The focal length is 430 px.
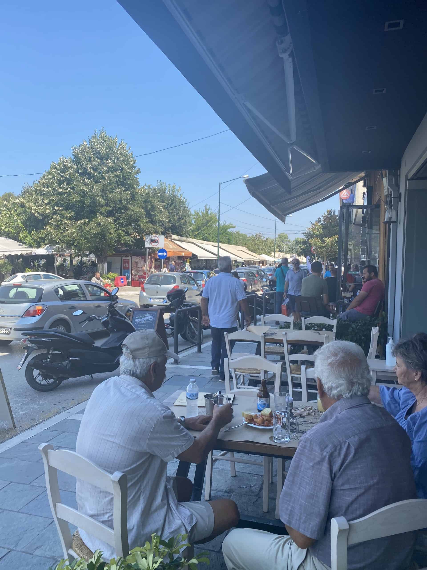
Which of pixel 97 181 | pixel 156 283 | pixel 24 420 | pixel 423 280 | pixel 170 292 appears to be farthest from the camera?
pixel 97 181

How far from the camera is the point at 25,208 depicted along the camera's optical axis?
3020 centimetres

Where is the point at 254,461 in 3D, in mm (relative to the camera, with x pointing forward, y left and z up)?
(3344, -313, -1363)

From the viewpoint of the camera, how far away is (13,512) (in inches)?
127

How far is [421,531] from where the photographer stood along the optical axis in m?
1.88

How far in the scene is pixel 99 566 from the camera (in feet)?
4.97

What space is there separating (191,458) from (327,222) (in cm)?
3145

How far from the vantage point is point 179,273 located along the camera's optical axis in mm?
15781

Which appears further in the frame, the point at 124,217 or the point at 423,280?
the point at 124,217

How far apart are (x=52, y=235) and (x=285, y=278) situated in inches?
781

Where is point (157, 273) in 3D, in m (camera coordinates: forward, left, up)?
(16.28, 2.11, 0.41)

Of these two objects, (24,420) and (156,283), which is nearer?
(24,420)

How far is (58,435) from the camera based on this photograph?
469cm

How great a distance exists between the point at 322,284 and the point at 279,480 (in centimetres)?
595

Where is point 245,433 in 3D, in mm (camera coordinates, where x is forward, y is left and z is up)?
(2650, -198, -908)

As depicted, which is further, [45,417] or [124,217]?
[124,217]

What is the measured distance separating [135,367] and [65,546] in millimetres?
870

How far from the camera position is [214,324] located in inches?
256

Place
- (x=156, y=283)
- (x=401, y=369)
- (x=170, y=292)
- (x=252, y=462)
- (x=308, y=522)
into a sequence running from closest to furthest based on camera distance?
(x=308, y=522)
(x=401, y=369)
(x=252, y=462)
(x=170, y=292)
(x=156, y=283)

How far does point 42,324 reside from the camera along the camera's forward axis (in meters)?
8.95

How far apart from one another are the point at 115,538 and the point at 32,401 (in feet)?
16.2

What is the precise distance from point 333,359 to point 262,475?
220 centimetres

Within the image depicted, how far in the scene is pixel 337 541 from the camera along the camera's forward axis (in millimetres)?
1444
